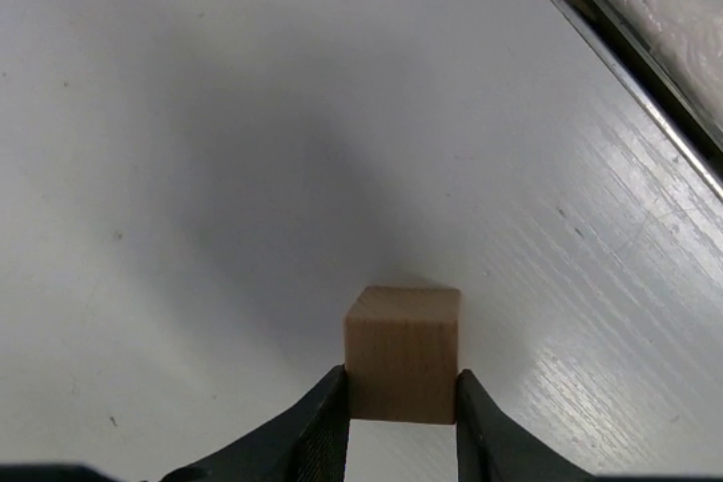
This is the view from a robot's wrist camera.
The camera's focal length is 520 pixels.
Teleop here, how wide is the wood block so I can set the jaws?
A) 4.2 cm
B) 3.0 cm
=> B
What is the distance between the camera and the table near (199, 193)?
A) 3.6 cm
B) 7.5 cm
C) 15.6 cm
D) 1.7 cm
=> C
For the log: distance between the wood block near (402, 350) and the table?
A) 14.1 cm
B) 7.9 cm
=> B
How far into the scene is the wood block, counting from the camera?
A) 13.9 cm
B) 7.2 cm
=> A
